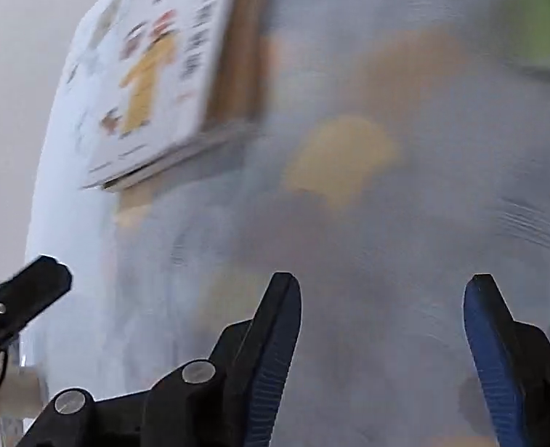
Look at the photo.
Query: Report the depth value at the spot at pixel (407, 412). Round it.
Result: 0.15 metres.
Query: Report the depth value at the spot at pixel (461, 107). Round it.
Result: 0.15 metres.
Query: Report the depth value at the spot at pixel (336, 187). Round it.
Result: 0.19 metres.
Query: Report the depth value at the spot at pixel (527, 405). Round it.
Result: 0.07 metres.
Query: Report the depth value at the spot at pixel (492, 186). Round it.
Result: 0.14 metres.
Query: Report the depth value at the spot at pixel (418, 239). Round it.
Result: 0.16 metres.
